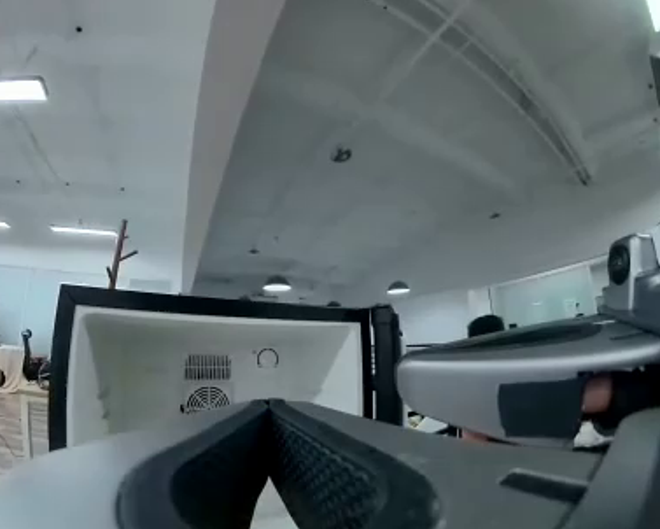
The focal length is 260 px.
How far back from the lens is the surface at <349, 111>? 253 centimeters.
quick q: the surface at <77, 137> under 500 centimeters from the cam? Yes.
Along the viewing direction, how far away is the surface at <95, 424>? 22 centimeters.
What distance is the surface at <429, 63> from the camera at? 205 centimeters.
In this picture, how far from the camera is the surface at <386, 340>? 37 centimeters.
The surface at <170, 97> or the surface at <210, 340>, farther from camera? The surface at <170, 97>.
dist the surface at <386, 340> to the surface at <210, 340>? 31 centimeters.
